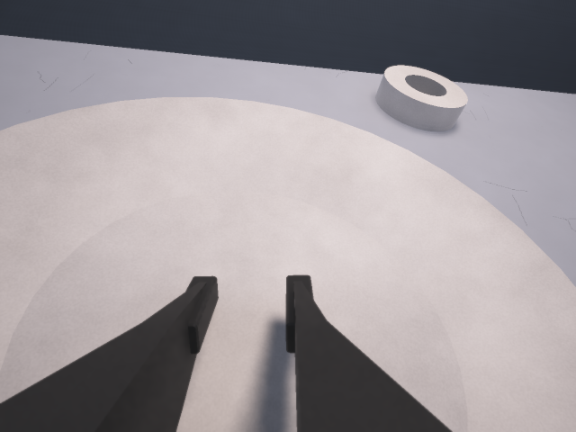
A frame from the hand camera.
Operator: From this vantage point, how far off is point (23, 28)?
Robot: 487 millimeters, roughly.
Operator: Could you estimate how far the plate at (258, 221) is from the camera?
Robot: It's about 168 millimeters away.
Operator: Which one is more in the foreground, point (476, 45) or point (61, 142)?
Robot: Closer: point (61, 142)
